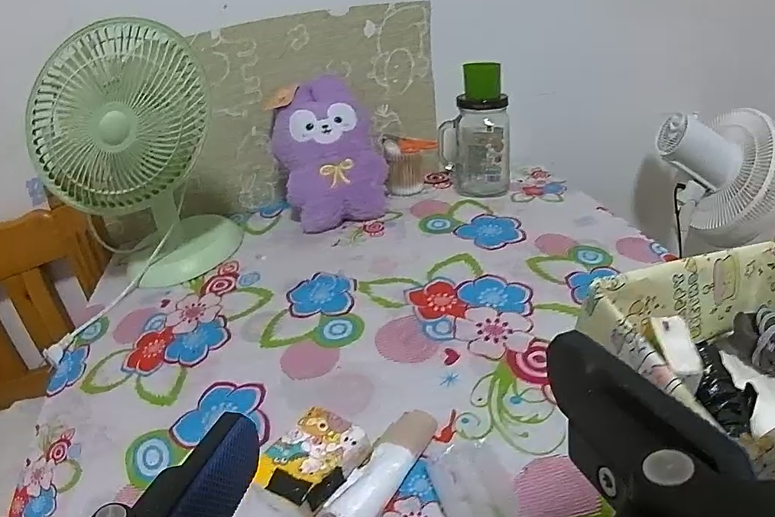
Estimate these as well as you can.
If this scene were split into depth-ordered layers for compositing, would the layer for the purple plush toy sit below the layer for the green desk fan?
yes

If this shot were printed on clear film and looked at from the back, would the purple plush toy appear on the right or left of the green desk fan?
left

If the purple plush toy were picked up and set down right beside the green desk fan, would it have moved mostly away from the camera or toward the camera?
toward the camera

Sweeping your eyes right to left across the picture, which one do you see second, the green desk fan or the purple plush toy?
the green desk fan

